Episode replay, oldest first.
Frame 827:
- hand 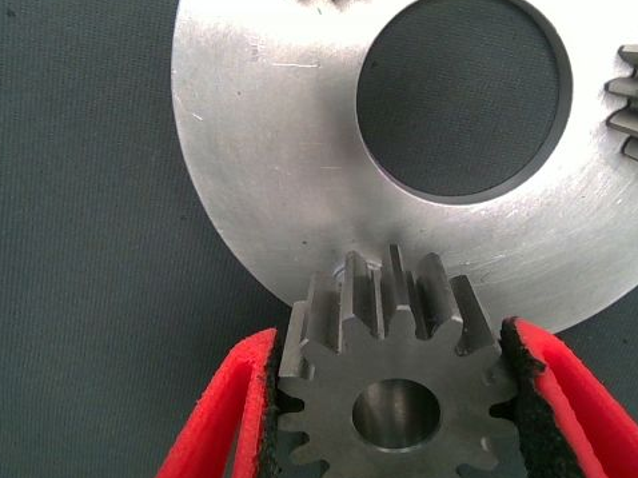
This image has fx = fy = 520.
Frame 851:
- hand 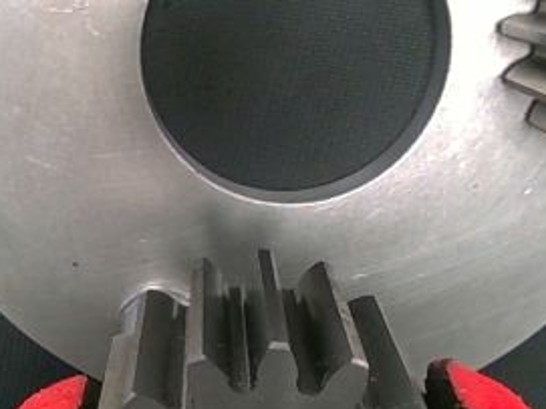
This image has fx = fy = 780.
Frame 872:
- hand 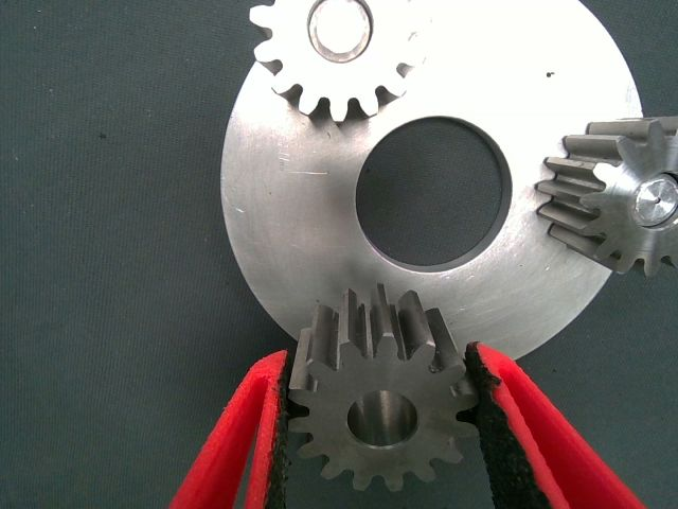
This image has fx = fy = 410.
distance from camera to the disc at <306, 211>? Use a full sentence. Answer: Looking through the camera, the disc at <306, 211> is about 0.134 m away.
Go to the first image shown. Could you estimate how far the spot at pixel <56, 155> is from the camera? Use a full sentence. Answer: The spot at pixel <56, 155> lies at roughly 0.134 m from the camera.
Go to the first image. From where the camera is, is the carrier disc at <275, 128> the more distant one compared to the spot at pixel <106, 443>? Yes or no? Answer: No.
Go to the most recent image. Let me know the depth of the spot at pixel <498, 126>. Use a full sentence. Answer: Seen from the camera, the spot at pixel <498, 126> lies at a depth of 0.127 m.
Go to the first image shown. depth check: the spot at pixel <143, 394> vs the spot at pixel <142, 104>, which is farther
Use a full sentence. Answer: Given the spot at pixel <143, 394> and the spot at pixel <142, 104>, the farther one from the lens is the spot at pixel <143, 394>.
